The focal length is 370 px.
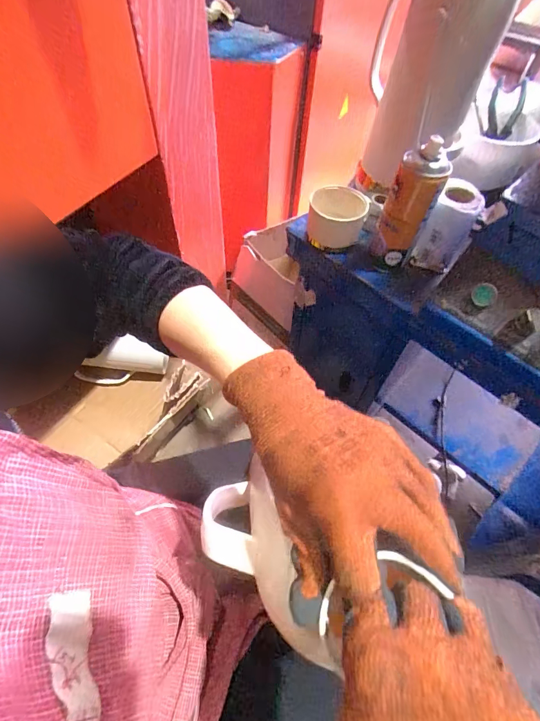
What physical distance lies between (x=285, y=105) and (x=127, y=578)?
1.094m

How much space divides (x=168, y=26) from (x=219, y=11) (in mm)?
439

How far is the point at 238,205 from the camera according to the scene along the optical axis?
127.4cm

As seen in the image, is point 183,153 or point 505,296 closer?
point 505,296

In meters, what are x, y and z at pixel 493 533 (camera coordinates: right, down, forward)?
(0.513, 0.396, 0.853)

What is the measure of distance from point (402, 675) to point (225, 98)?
1113mm

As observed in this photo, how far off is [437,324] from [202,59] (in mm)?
573

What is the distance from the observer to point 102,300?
29.4 cm

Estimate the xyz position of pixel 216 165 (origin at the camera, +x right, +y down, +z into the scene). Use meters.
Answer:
(-0.105, -0.381, 0.725)

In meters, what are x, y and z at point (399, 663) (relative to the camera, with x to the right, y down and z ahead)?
(0.048, 0.113, 0.138)

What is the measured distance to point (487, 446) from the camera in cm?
96.1

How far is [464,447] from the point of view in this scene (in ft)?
3.172

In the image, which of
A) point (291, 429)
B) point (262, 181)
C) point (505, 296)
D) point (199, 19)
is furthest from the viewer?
point (262, 181)

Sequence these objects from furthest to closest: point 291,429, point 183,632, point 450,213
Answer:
point 450,213 > point 183,632 > point 291,429

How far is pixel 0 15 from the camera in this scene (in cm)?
41.8

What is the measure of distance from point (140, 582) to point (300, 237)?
519 mm

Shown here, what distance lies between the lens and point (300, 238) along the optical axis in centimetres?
60.9

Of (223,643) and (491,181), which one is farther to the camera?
(491,181)

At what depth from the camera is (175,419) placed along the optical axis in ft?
2.807

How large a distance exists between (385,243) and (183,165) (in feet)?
1.315

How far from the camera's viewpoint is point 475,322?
48.4 cm

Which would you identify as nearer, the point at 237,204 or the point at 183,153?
the point at 183,153

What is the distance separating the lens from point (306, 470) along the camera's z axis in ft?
0.596
